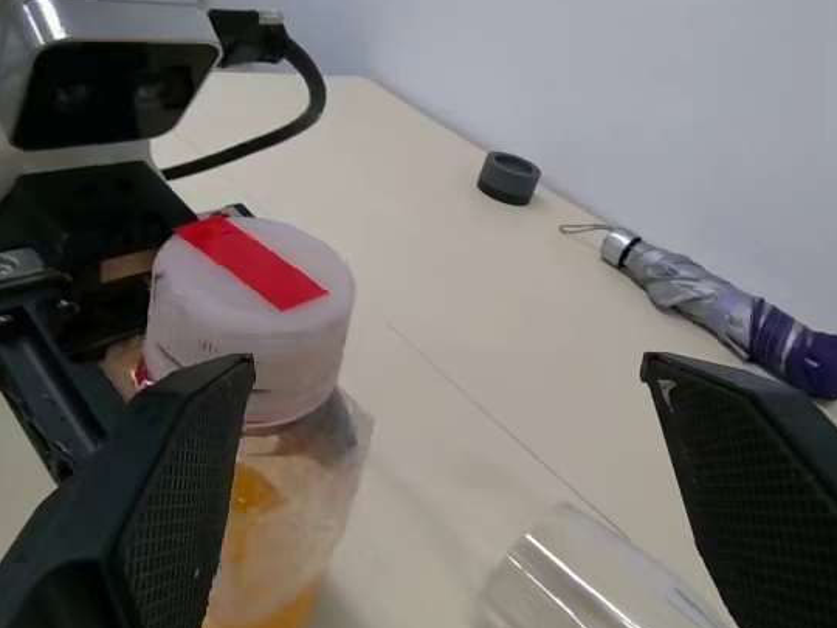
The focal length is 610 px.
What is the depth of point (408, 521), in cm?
29.0
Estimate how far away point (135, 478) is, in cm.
6.4
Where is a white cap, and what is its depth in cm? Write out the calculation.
Location: (206, 315)
Edges: (151, 306), (346, 334)
Apparent span = √((346 − 151)² + (334 − 306)²) = 197 px
Physical span ≈ 3.8 cm
Distance from the camera = focal length × physical span / apparent span = 610 × 3.8 / 197 = 11.8 cm
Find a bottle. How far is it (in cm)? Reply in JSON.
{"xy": [256, 287], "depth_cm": 12.0}
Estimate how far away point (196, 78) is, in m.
0.142
